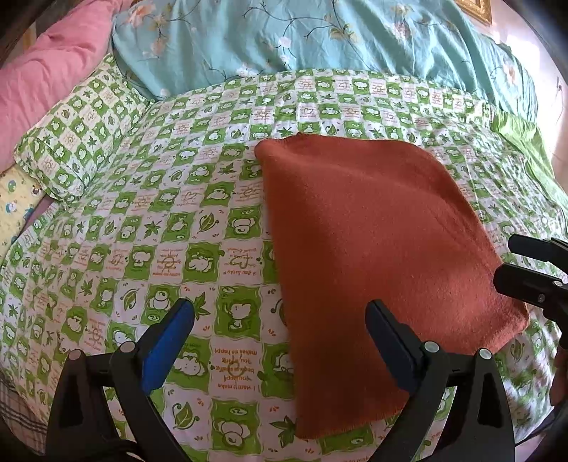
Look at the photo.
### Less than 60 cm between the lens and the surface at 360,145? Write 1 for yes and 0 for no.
1

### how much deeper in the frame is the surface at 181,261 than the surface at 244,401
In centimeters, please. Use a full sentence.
The depth of the surface at 181,261 minus the depth of the surface at 244,401 comes out to 7.9 cm.

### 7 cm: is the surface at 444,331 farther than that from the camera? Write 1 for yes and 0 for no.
1

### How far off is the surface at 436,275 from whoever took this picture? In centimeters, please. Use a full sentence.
The surface at 436,275 is at a depth of 13.7 cm.

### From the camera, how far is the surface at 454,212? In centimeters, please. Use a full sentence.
The z-distance from the camera to the surface at 454,212 is 17.3 cm.

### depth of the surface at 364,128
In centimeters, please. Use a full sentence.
As far as I can tell, the surface at 364,128 is 32.6 cm from the camera.

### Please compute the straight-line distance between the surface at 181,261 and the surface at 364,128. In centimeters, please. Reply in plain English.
Straight-line distance, the surface at 181,261 to the surface at 364,128: 34.6 cm.

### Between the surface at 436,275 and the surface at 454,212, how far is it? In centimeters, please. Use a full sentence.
The segment joining the surface at 454,212 and the surface at 436,275 has a length of 9.0 cm.

